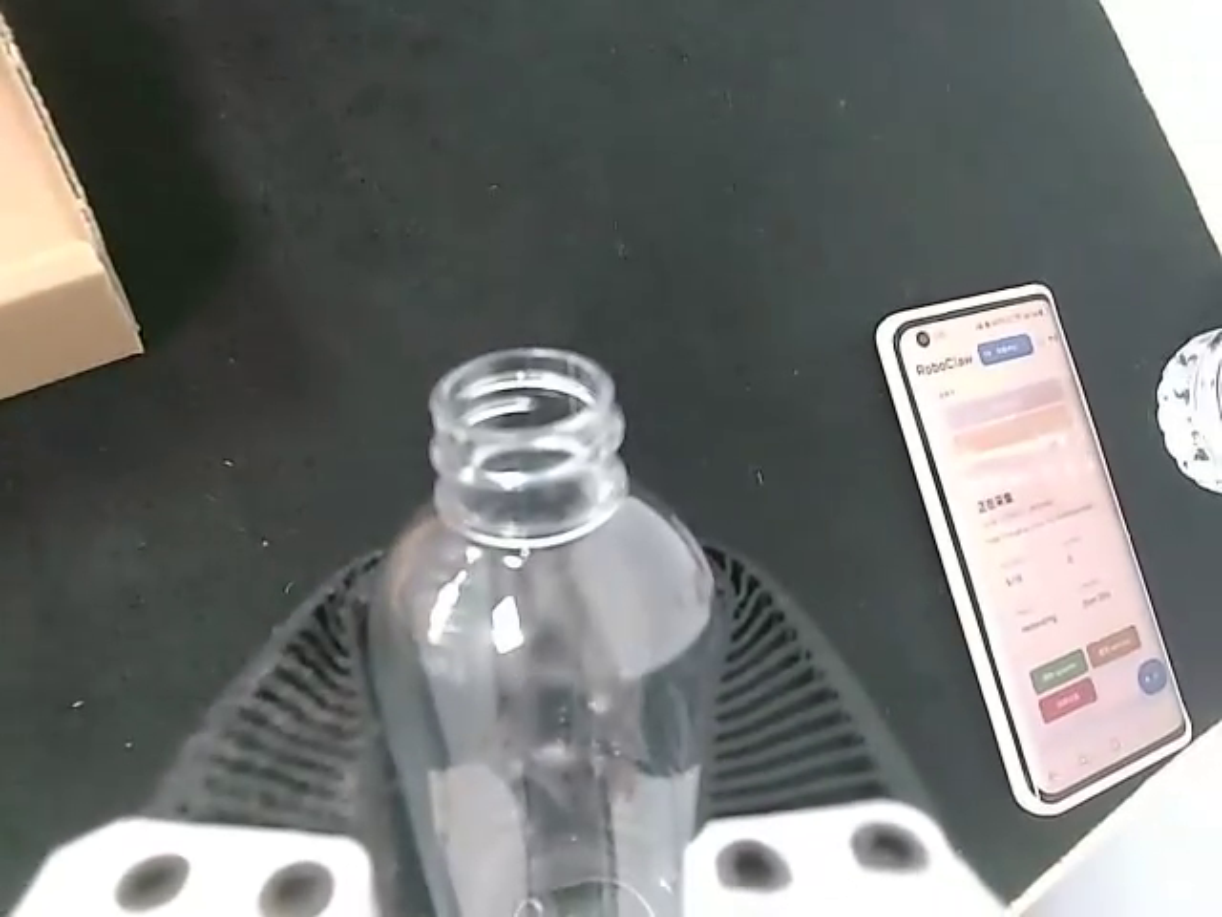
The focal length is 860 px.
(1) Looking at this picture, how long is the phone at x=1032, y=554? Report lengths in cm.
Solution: 16.0cm.
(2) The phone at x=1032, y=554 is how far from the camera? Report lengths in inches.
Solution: 10.9in.
